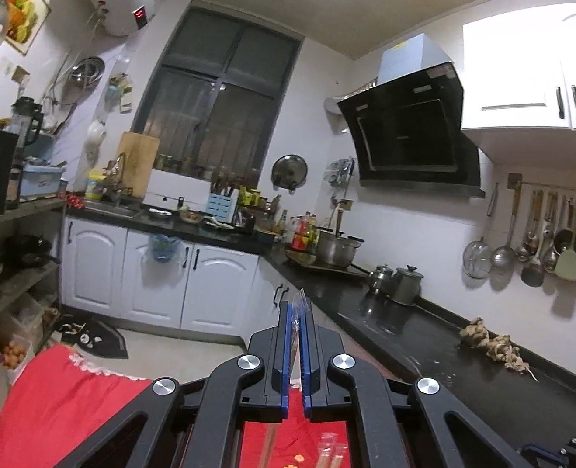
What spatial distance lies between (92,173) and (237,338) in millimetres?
1614

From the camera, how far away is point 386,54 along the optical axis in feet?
4.14

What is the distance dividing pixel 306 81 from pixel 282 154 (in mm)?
749

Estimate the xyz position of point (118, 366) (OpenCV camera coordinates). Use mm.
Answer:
(-900, 687, 1089)

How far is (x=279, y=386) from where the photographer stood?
0.218 ft

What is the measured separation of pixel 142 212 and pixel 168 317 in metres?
0.71

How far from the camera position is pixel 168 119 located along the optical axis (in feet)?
6.40

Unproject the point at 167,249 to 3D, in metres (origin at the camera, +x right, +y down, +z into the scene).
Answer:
(-0.663, 0.081, 1.380)

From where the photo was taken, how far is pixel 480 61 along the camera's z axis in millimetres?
679

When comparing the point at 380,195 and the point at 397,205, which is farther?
the point at 380,195

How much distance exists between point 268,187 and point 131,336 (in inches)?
60.01

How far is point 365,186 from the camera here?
1.71m

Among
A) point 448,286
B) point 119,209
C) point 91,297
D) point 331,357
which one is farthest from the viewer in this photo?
point 119,209

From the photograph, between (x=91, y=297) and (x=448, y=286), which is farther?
(x=91, y=297)

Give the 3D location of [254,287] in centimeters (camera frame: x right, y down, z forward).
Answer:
(-20.9, 33.0, 164.9)

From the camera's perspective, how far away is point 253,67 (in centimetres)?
207.5

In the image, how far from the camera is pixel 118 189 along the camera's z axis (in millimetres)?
1623

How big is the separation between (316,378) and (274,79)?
2.53m

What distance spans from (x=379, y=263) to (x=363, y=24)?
1943mm

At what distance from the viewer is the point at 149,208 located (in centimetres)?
180.5

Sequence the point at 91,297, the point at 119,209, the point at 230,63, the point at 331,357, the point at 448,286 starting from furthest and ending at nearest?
the point at 230,63
the point at 119,209
the point at 91,297
the point at 448,286
the point at 331,357

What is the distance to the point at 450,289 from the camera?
3.376ft
